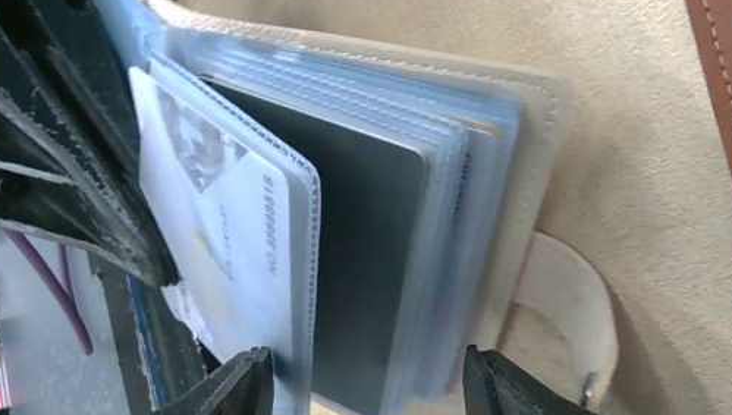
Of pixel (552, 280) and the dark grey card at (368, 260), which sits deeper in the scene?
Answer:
Pixel (552, 280) is further.
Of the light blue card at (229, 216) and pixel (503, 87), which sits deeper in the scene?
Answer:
The light blue card at (229, 216) is further.
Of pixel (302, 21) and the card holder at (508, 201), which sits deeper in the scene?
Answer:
Pixel (302, 21) is further.
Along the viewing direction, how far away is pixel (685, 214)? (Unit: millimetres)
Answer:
It's 134 mm away.
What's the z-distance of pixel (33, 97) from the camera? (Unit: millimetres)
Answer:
Pixel (33, 97) sits about 169 mm away.
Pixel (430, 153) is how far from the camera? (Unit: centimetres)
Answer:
Estimated at 11.1 cm.
